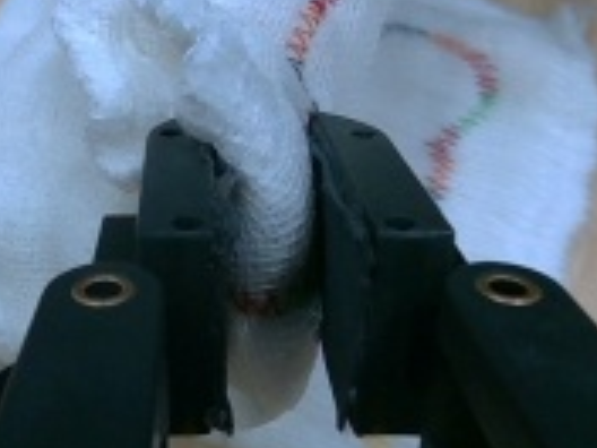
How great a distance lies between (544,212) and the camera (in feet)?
0.595

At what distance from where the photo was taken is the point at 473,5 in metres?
0.213

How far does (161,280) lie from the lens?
7.7 cm

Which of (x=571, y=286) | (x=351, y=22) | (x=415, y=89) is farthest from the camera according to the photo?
(x=415, y=89)

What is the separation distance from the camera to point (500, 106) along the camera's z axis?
196mm

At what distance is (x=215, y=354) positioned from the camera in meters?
0.081

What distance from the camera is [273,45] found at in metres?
0.103

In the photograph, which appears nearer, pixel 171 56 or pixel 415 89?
pixel 171 56

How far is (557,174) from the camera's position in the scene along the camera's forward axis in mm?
186

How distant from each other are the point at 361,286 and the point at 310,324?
0.82 inches

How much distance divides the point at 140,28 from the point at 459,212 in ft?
0.335

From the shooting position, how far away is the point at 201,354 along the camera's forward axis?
8.0cm

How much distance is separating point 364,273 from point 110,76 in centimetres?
4.5

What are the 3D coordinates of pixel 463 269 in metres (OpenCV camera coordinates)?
(0.017, 0.005, 0.080)

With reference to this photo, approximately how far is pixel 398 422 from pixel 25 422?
4.6 centimetres

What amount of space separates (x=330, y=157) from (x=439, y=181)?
0.299 feet

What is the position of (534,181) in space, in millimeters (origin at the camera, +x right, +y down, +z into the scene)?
(56, -10, 185)

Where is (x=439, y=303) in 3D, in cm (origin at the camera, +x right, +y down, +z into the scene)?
(1.5, 0.8, 8.2)

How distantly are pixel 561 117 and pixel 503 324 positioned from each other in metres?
0.137

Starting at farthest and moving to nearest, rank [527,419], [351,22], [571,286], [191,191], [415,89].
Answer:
[415,89]
[571,286]
[351,22]
[191,191]
[527,419]

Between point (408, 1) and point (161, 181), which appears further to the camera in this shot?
point (408, 1)

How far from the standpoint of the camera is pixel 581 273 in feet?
0.577

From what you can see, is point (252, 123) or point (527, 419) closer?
point (527, 419)
